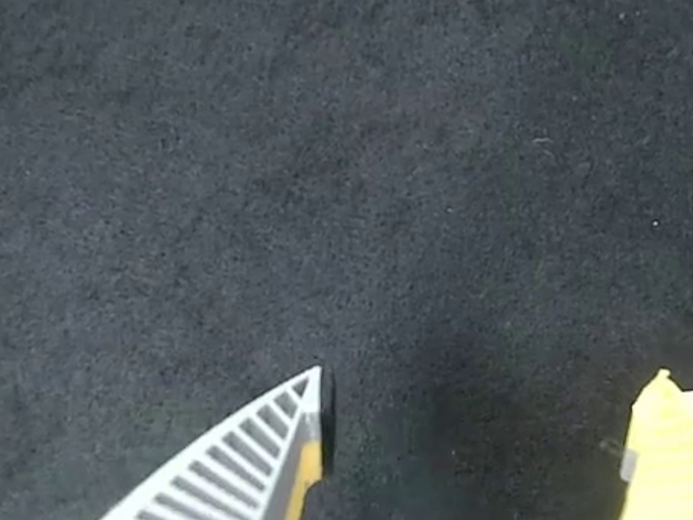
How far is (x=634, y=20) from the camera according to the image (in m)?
0.16

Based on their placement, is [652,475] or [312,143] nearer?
[652,475]

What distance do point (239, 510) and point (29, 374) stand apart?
9.0cm

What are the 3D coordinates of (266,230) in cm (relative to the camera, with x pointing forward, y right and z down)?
(15.9, -1.8, -0.7)

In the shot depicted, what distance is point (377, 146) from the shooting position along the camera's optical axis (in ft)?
0.52

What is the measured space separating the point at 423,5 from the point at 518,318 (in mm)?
75

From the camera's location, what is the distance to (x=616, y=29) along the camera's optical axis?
156 mm

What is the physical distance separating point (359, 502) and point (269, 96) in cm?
9.4

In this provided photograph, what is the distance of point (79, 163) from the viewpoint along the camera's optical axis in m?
0.16

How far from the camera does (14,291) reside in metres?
0.16

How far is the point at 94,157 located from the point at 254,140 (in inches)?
1.48

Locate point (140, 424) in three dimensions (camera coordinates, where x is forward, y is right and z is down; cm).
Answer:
(15.8, -4.7, 3.8)

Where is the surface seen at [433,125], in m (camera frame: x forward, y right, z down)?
(0.158, 0.020, -0.031)

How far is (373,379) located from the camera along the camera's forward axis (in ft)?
0.51

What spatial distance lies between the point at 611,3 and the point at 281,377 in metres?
0.11

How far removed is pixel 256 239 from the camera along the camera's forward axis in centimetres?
15.9

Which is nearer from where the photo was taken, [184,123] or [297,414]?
[297,414]

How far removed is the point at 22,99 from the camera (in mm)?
166

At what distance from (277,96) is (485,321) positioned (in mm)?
70

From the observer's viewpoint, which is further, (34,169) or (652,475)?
(34,169)

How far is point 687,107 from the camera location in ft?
0.50
